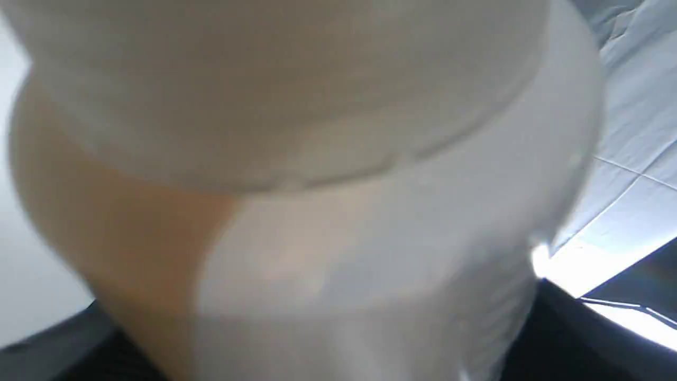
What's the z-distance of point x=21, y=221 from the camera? Roughly 0.294 m
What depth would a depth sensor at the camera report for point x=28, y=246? Roughly 0.314 m
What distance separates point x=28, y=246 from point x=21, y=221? Roughly 0.028 m
